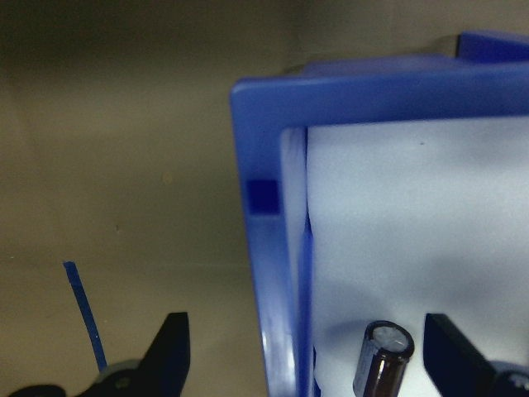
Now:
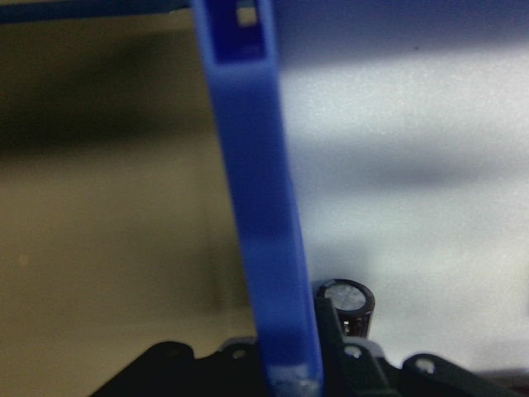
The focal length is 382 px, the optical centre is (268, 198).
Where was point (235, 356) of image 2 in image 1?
on the gripper
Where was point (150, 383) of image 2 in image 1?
on the gripper
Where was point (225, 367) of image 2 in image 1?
on the gripper
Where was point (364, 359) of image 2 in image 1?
on the gripper
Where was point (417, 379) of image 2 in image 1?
on the gripper
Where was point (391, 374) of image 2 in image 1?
on the gripper
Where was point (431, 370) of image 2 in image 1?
on the gripper
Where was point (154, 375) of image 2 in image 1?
on the gripper
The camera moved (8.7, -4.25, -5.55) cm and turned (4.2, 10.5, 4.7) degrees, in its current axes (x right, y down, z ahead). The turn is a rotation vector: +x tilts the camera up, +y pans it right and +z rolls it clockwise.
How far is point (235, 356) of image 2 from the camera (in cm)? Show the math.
Match in image 1: it moves with the camera, so can't triangulate
Depth by eye ≈ 11.2 cm
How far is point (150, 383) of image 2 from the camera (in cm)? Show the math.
Match in image 1: it moves with the camera, so can't triangulate
Depth by eye ≈ 9.9 cm
